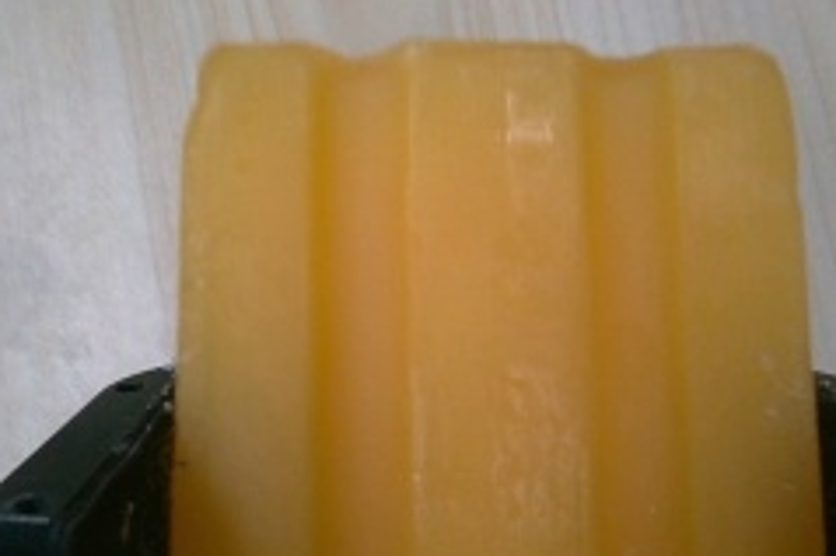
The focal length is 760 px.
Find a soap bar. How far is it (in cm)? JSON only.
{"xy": [498, 533], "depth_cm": 7.5}
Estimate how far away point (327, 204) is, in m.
0.082
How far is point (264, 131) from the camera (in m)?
0.082
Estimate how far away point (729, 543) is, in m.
0.076
